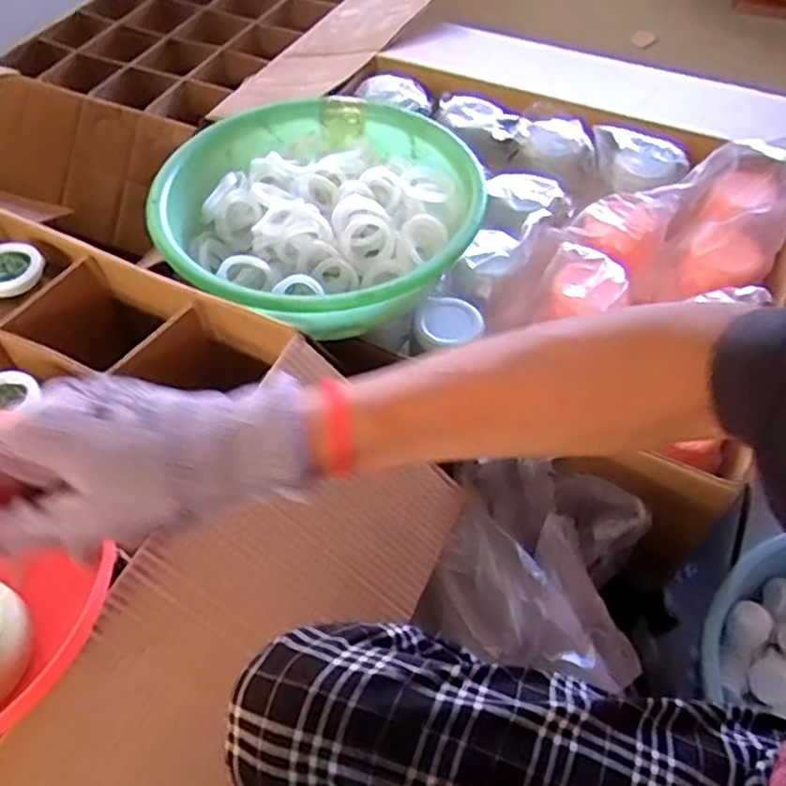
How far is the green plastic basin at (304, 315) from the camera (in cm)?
75.9
